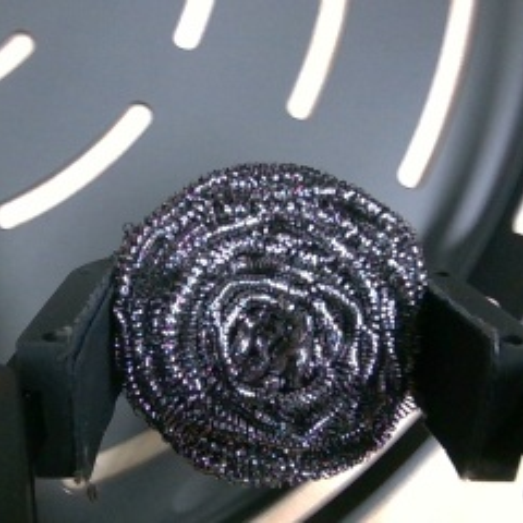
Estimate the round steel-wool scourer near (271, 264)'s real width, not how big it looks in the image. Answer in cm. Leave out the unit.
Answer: 5
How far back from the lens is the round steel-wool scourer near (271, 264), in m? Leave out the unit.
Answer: 0.08
